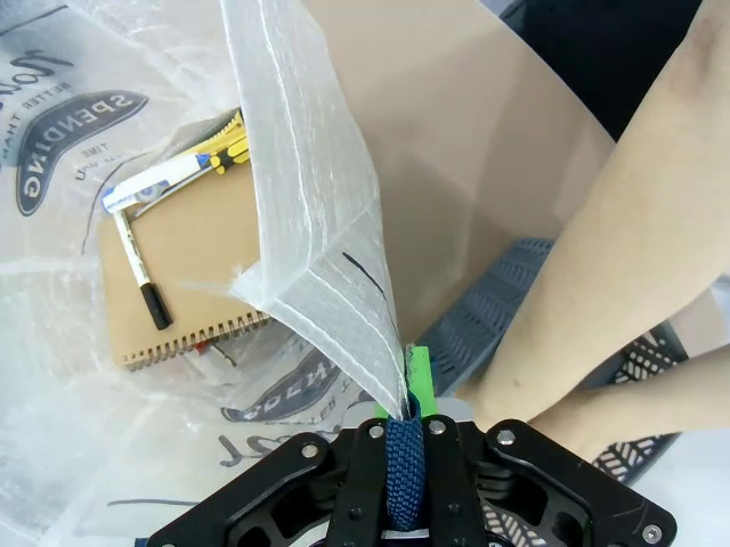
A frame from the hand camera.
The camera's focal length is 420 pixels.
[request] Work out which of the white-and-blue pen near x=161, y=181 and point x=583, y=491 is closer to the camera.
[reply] point x=583, y=491
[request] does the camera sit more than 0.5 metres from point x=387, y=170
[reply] no
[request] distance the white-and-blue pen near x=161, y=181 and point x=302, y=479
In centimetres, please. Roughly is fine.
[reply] 19 centimetres
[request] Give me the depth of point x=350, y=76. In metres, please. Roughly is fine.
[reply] 0.35 metres
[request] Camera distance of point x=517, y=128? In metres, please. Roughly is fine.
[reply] 0.35 metres
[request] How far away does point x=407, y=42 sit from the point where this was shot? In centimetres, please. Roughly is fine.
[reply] 34 centimetres
